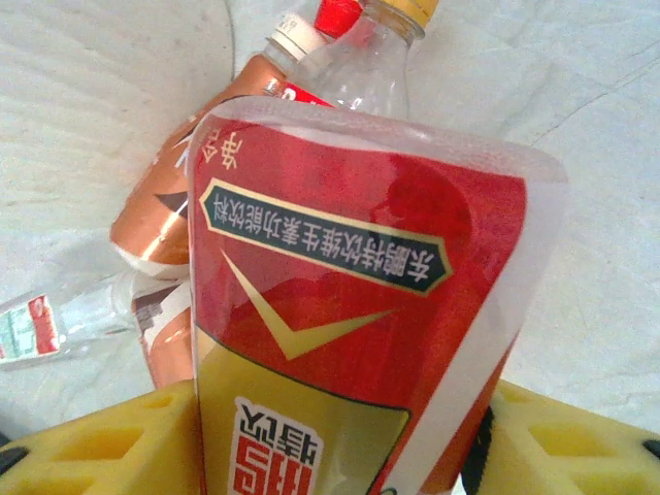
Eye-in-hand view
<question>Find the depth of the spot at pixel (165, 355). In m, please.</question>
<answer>Approximately 0.215 metres</answer>
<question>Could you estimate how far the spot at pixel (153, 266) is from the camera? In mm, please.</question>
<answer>Approximately 229 millimetres</answer>
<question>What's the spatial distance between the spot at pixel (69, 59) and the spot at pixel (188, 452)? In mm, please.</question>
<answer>Approximately 182 millimetres</answer>
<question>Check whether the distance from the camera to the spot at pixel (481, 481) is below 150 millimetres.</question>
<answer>Yes</answer>
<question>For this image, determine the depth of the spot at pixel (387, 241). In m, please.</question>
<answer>Approximately 0.058 metres</answer>
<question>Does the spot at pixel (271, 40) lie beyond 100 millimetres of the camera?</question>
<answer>Yes</answer>
